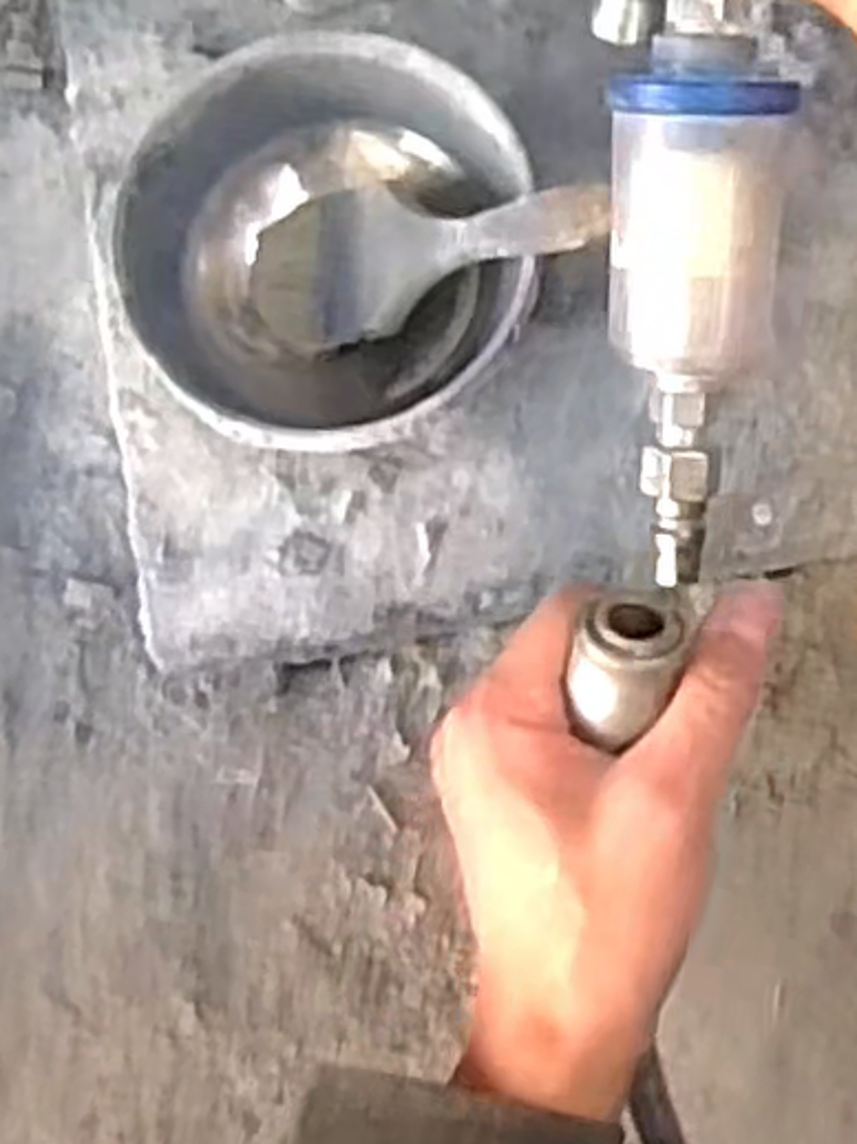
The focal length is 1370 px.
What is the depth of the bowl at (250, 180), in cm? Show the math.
Edges: (111, 262), (539, 265)
True size ≈ 18.2 cm
Apparent size = √((539 - 111)² + (265 - 262)²) = 428 px
Distance = focal length · true size / apparent size = 1370 · 18.2 / 428 = 58.3 cm
